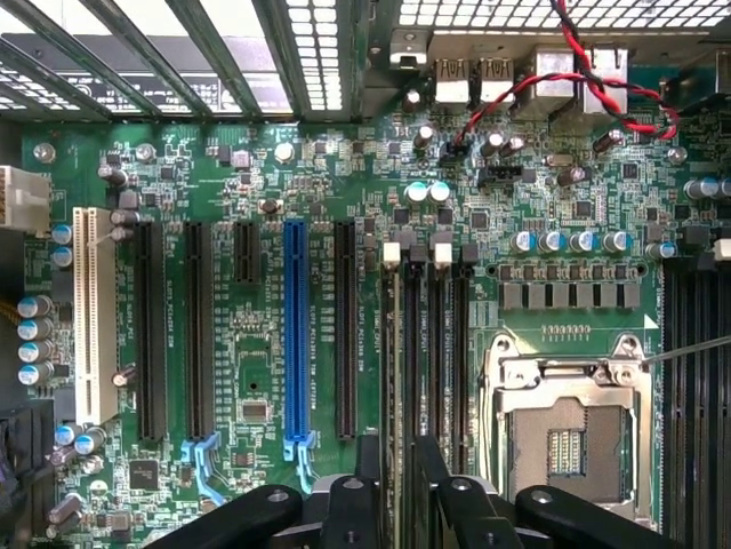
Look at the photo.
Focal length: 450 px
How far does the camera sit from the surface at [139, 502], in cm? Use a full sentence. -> Measured from the camera, the surface at [139, 502] is 19.2 cm away.
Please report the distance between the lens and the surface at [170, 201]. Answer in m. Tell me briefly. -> The surface at [170, 201] is at a depth of 0.191 m.
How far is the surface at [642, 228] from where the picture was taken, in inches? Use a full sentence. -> The estimated depth of the surface at [642, 228] from the camera is 7.8 in.
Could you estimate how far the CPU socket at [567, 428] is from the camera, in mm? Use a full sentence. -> The CPU socket at [567, 428] is at a depth of 195 mm.
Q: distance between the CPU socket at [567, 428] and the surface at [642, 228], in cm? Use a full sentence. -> The direct distance between the CPU socket at [567, 428] and the surface at [642, 228] works out to 9.4 cm.
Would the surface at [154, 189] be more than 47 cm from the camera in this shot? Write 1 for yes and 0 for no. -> 0
